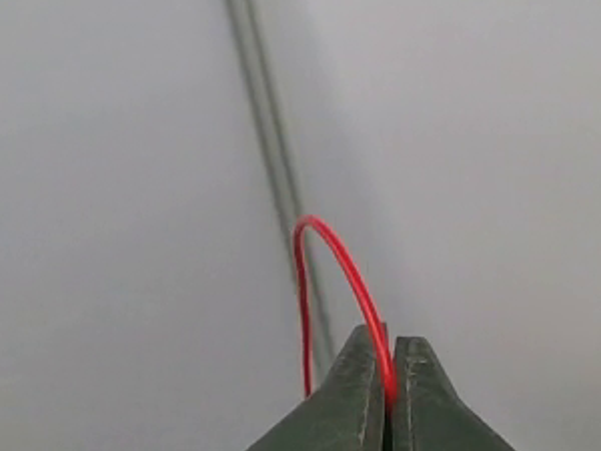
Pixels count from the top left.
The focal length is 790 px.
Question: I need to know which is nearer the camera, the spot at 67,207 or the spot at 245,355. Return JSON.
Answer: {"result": "spot at 67,207"}

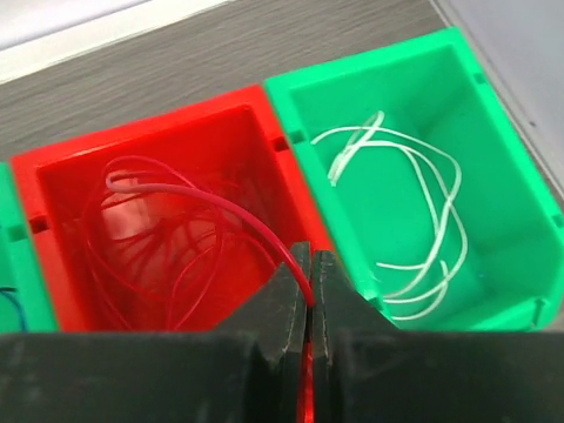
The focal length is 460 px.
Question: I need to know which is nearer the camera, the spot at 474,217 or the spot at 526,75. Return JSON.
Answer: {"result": "spot at 474,217"}

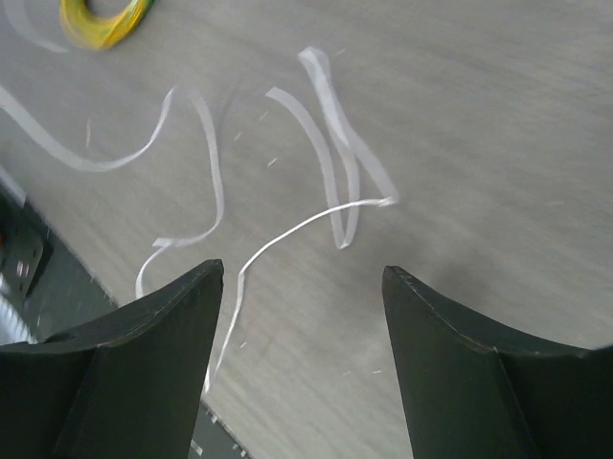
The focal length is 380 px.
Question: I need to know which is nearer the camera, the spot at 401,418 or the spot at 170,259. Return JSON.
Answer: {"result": "spot at 401,418"}

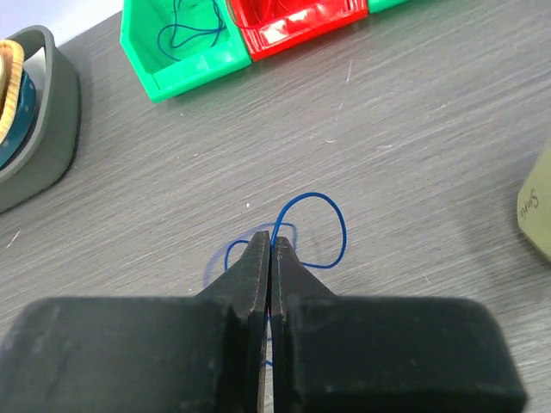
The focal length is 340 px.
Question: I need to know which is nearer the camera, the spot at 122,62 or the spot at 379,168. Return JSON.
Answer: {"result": "spot at 379,168"}

